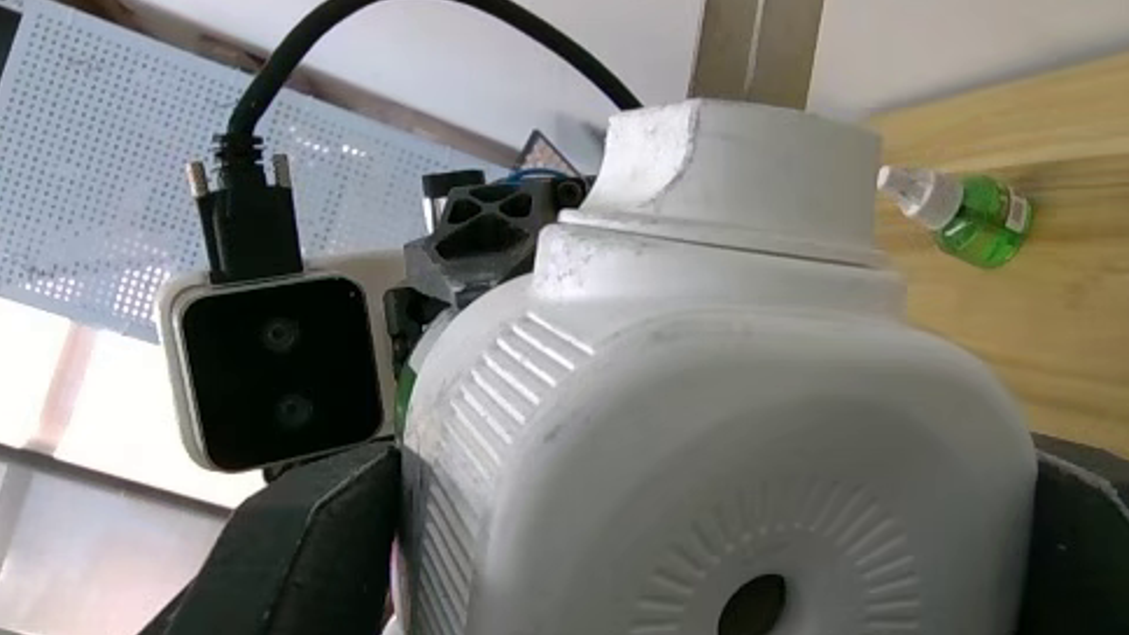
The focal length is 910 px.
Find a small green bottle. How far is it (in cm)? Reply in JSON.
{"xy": [978, 222], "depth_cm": 45.8}
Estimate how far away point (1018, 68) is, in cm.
54.8
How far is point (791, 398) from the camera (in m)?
0.076
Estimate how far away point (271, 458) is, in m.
0.200
